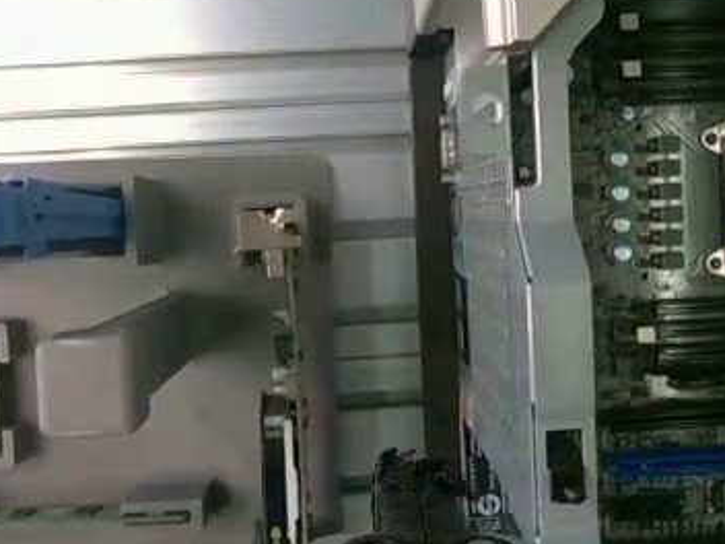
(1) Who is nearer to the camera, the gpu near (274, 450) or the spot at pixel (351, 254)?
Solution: Pretty sure it's the gpu near (274, 450).
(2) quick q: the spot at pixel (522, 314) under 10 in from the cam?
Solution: yep
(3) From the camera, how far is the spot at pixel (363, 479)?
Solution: The depth is 38.5 cm.
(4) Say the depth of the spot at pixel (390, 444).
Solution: About 38.2 cm from the camera.
